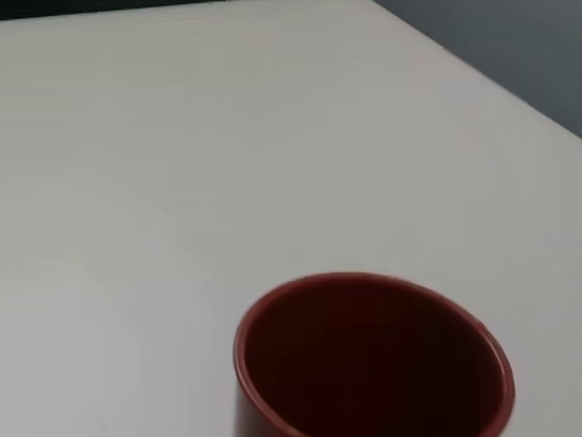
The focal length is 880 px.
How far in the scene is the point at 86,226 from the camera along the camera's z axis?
17.18 inches

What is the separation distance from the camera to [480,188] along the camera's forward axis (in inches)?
19.10

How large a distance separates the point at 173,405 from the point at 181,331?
0.139ft

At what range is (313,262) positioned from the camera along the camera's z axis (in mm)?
424

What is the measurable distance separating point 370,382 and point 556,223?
0.21 meters

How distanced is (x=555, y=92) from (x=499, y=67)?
0.06 m

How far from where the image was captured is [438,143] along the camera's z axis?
0.52 metres

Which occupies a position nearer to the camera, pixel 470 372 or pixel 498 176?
pixel 470 372

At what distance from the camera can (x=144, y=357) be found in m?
0.37

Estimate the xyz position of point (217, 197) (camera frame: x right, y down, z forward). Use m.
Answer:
(-0.039, -0.011, 0.465)

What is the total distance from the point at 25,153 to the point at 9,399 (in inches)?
7.21

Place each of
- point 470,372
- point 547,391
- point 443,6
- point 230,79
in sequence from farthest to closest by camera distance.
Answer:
1. point 443,6
2. point 230,79
3. point 547,391
4. point 470,372

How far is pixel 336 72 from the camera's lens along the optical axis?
0.59 meters

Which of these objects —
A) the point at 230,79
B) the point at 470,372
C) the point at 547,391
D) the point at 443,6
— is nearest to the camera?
the point at 470,372

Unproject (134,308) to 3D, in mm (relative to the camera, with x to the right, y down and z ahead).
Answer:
(-69, 40, 390)

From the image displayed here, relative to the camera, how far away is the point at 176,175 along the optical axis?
0.48 meters

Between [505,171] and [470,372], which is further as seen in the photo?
[505,171]

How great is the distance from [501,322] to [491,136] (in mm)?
165

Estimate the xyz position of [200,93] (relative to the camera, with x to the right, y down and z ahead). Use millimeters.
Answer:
(-57, -79, 556)

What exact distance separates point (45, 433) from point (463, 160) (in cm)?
28.3

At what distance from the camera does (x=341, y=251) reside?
16.99 inches

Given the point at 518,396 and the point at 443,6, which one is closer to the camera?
the point at 518,396

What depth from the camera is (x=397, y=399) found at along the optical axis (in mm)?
297
